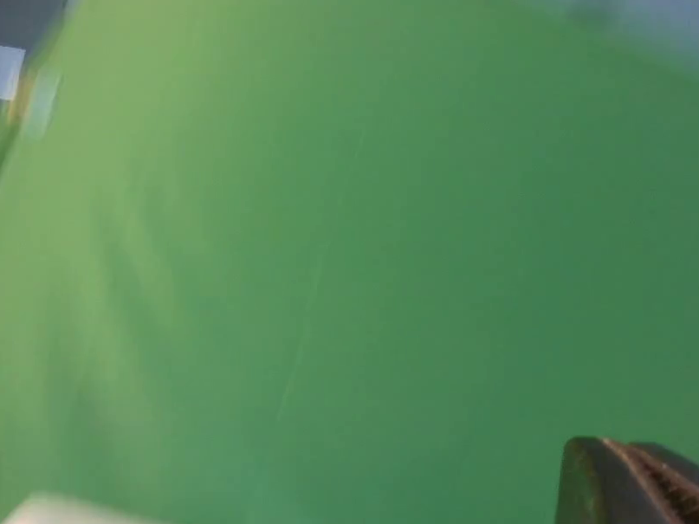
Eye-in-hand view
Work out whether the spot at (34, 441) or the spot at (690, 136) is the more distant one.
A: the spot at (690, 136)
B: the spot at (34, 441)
A
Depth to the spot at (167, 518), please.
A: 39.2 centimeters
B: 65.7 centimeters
B
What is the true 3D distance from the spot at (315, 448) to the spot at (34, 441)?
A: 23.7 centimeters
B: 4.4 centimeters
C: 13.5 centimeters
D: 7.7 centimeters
A
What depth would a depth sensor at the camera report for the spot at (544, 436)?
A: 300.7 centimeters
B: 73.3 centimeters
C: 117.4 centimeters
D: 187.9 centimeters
B
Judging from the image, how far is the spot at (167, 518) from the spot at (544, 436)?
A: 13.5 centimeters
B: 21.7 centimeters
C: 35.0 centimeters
C
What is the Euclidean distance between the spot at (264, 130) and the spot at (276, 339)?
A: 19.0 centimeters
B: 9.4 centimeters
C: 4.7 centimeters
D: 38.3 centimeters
A
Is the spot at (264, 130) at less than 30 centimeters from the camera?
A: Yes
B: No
B
